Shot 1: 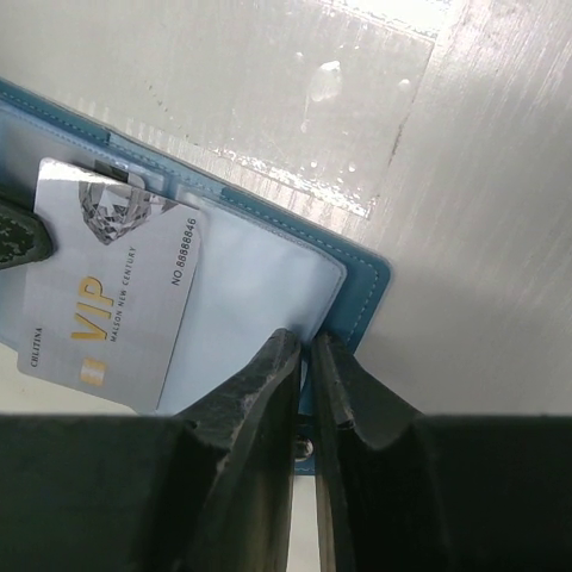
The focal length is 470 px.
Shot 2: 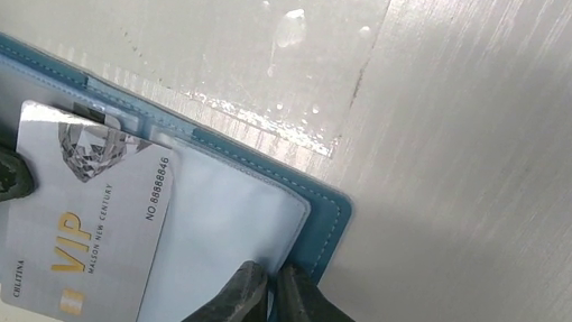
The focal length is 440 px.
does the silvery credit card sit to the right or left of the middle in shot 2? left
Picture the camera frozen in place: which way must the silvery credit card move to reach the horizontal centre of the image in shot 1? right
